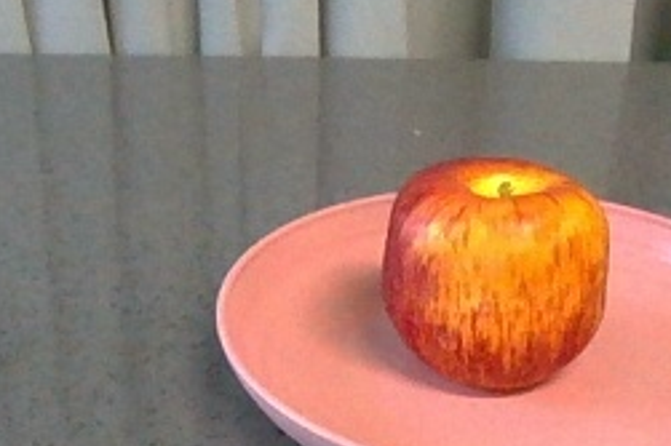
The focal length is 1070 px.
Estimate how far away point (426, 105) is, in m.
0.628
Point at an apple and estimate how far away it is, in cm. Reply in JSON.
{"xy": [498, 239], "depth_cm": 30.5}
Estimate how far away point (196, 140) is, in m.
0.571
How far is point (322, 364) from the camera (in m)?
0.346
